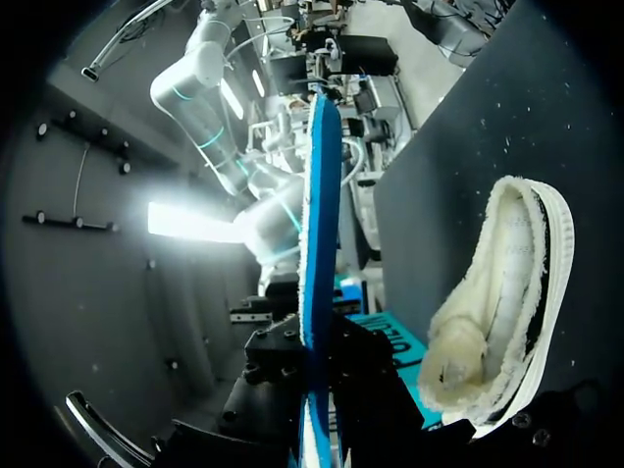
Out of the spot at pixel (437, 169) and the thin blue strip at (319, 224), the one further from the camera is the spot at pixel (437, 169).
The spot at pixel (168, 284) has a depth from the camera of 2.44 m.
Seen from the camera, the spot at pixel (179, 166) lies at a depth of 2.51 m.
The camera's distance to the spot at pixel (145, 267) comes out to 2.04 m.
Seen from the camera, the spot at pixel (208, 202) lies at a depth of 3.44 m.
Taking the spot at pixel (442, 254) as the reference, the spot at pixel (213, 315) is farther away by 3.19 m.
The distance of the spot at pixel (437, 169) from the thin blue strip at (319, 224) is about 0.28 m.
